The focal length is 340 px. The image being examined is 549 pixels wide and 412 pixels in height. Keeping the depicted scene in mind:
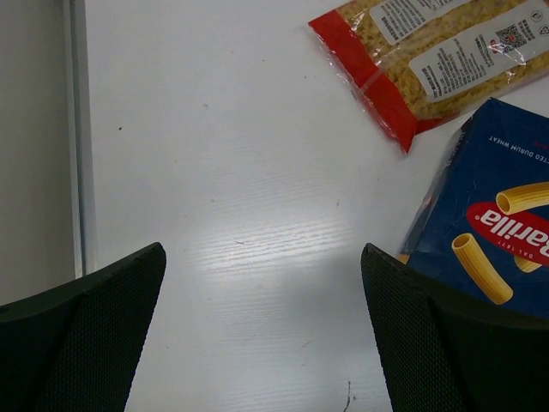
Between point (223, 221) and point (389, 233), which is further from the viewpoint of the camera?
point (223, 221)

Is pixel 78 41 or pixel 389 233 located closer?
pixel 389 233

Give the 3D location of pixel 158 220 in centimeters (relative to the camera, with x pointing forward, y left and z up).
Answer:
(39.2, 13.5, -1.3)

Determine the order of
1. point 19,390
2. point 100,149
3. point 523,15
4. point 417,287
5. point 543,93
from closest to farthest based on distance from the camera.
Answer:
1. point 19,390
2. point 417,287
3. point 523,15
4. point 543,93
5. point 100,149

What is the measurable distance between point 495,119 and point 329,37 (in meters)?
0.189

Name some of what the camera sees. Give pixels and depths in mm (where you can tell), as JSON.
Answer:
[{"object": "dark blue box", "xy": [489, 232], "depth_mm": 270}, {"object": "metal strip", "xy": [77, 129], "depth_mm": 433}, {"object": "red-edged clear bag", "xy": [429, 56]}]

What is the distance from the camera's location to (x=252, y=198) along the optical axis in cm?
37.8

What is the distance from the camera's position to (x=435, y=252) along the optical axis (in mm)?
275

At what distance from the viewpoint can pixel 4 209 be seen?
37.4cm

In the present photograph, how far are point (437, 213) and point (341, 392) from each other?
0.660 feet

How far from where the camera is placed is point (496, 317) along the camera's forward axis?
69mm

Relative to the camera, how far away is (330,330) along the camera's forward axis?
34.5 centimetres

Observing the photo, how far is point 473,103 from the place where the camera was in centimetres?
33.9

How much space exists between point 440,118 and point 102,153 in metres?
0.393

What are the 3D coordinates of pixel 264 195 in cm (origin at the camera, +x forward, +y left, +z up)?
(37.6, 1.1, 1.5)

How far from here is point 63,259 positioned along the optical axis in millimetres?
435

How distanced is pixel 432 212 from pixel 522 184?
0.074 meters

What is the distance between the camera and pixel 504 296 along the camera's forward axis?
0.858 feet
